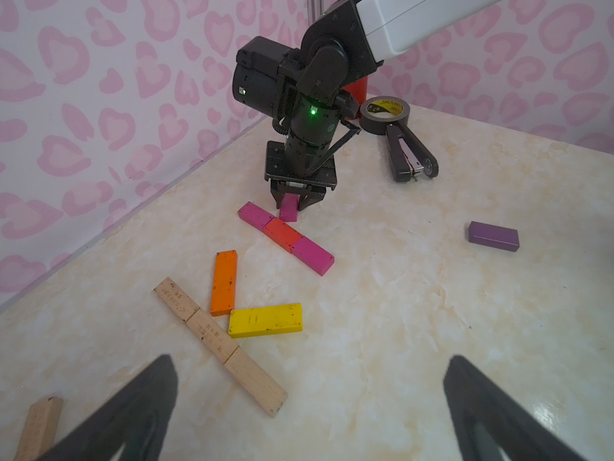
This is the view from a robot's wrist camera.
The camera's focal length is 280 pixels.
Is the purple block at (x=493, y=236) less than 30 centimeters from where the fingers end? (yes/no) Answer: no
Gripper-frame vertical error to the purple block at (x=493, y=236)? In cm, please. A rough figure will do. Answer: 12 centimeters down
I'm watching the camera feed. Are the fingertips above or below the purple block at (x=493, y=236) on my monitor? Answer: below
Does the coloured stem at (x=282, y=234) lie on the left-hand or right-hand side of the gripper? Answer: left
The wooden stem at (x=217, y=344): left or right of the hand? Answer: left
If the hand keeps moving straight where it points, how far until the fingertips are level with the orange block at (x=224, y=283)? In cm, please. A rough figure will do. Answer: about 24 centimeters
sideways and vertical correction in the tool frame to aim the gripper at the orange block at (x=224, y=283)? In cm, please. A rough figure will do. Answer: 12 centimeters left, 17 centimeters down
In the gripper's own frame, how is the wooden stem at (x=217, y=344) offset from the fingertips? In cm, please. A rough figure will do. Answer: 11 centimeters left, 19 centimeters down, 17 centimeters forward
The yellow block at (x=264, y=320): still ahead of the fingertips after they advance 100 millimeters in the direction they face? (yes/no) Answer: yes
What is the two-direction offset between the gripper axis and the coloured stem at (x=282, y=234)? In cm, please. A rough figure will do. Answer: 4 centimeters left, 13 centimeters down
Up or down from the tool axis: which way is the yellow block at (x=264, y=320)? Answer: down
